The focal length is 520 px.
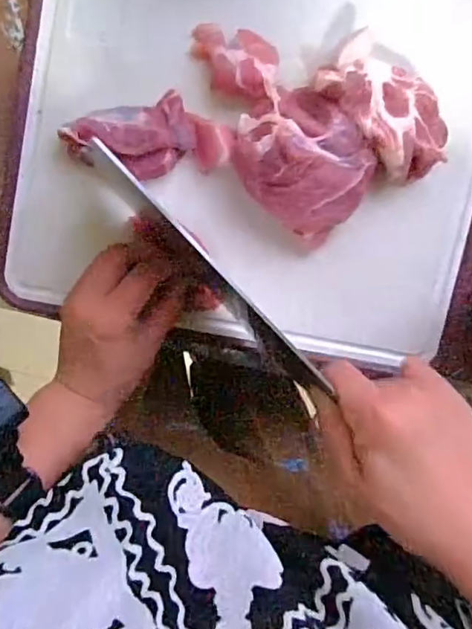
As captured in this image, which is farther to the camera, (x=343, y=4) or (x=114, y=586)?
(x=343, y=4)

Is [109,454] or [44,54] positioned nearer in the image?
[109,454]

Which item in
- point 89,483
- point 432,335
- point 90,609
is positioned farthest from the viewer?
point 432,335

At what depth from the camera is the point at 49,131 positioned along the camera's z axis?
1.195 feet

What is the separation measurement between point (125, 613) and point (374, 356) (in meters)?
0.271

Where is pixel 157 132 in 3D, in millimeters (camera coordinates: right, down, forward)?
(-56, -130, 354)

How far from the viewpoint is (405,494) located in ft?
0.941

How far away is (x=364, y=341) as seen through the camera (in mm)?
429

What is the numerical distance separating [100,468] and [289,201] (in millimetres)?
209

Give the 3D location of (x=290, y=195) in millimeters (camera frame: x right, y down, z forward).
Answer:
(36, -83, 355)

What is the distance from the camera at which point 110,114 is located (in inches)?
13.70

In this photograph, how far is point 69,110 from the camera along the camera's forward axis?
1.188 ft

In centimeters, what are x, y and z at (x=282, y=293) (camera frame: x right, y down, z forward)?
(3.5, -1.8, 41.2)

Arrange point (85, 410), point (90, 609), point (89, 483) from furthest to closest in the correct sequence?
point (85, 410) > point (89, 483) > point (90, 609)

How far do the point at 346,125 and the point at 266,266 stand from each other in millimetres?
117

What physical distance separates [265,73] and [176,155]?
8.6cm

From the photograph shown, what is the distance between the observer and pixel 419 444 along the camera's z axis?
279 mm

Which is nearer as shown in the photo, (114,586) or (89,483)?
(114,586)

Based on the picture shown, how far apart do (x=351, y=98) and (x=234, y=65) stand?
83mm

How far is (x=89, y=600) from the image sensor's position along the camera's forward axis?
0.233m

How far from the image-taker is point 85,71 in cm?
36.0

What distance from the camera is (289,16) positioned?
1.190 feet

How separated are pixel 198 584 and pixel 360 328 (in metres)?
0.234
